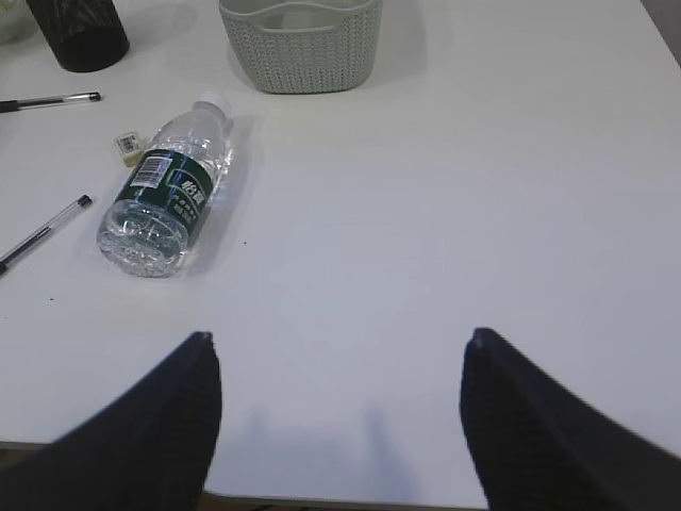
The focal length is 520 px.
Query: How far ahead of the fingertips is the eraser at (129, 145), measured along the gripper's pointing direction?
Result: 37.7 cm
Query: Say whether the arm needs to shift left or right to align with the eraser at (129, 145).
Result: left
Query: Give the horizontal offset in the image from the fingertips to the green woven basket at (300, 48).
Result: left: 2.6 cm
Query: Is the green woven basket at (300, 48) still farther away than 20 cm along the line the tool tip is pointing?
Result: yes
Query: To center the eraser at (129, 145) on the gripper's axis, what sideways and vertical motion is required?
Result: left: 18.4 cm / down: 5.1 cm
